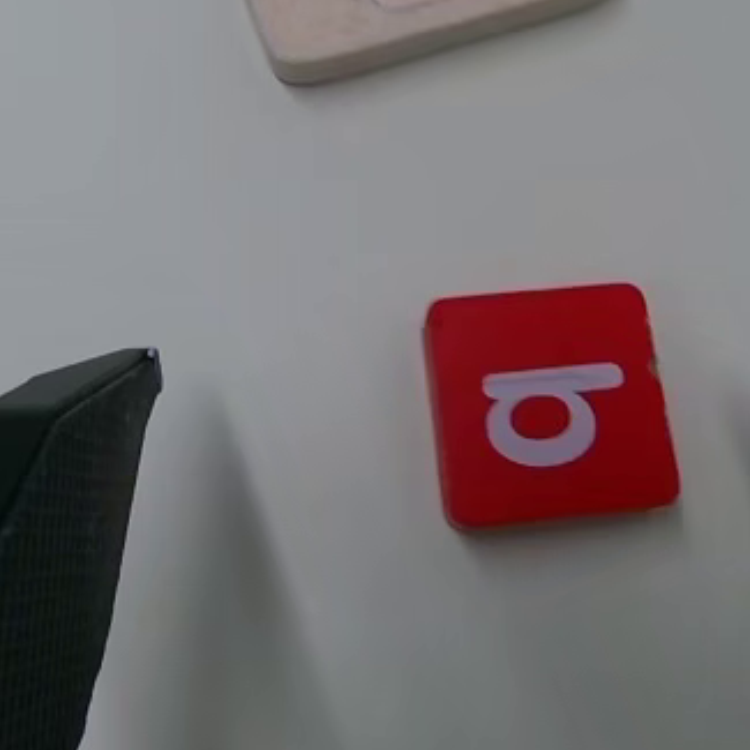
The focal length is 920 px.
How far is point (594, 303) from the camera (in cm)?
12.1
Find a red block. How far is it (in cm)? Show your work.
Position in the image: (543, 377)
Opposite edges: (537, 291), (564, 518)
Apparent size = sqrt((564 - 537)^2 + (518 - 291)^2) = 229 px
Actual size ≈ 2.9 cm
Depth = focal length * actual size / apparent size = 920 * 2.9 / 229 = 11.7 cm
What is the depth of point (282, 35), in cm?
14.1
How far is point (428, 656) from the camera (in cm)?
11.9
